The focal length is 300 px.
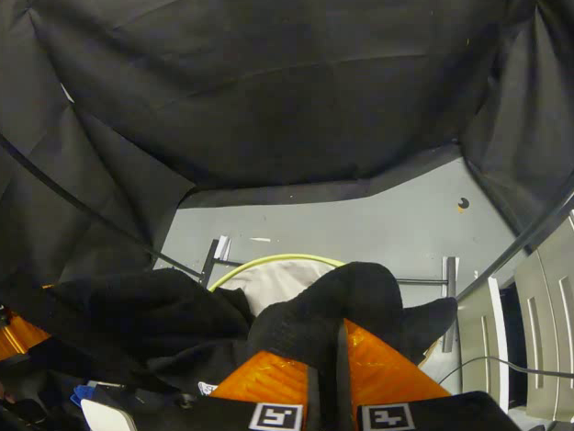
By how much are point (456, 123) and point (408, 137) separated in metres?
0.20

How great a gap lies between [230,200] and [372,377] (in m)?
1.22

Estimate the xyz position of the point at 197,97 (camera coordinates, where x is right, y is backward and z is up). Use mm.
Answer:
(-299, -855, 419)

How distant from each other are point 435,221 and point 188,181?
1.09 meters

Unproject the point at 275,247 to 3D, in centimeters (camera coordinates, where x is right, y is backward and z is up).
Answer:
(-4.2, -108.6, -13.5)

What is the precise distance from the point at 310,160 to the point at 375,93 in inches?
15.54

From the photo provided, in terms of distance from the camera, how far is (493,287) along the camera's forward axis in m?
0.47

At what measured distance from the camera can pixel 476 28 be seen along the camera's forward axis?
52.5cm

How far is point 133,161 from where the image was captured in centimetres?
111.1

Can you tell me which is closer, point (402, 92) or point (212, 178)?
point (402, 92)

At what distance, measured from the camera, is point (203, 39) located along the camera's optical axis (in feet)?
2.19

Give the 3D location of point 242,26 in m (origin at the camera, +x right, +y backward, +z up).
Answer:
(-0.139, -0.627, 0.559)

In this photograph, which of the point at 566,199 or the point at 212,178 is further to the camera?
the point at 212,178

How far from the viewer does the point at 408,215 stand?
1009mm

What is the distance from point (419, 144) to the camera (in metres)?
1.00

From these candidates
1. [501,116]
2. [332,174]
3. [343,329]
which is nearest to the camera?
[343,329]

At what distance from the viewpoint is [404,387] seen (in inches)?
3.11

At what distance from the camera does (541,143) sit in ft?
2.16

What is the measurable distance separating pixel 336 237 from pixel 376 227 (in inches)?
5.83

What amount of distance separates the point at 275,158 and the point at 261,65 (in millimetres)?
434

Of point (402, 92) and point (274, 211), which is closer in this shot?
point (402, 92)

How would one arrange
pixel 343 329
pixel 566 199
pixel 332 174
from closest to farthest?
1. pixel 343 329
2. pixel 566 199
3. pixel 332 174

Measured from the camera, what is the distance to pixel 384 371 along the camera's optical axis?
0.09 meters
